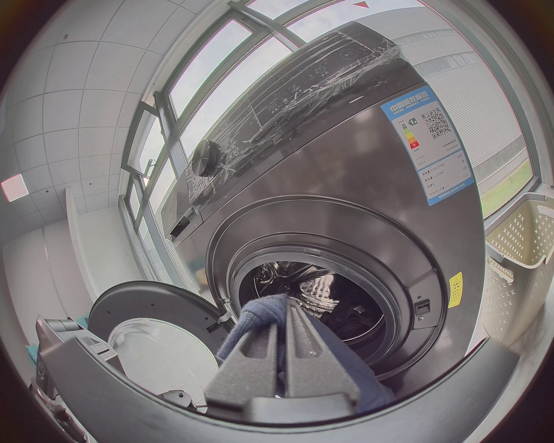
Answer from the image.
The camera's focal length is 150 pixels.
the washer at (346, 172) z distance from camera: 143 millimetres.
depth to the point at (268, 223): 210 millimetres.
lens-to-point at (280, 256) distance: 210 millimetres.
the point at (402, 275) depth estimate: 142 millimetres.
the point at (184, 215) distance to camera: 281 millimetres.
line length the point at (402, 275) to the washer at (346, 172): 141 millimetres.
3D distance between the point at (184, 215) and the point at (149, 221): 2706 millimetres.
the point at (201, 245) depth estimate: 300 millimetres.
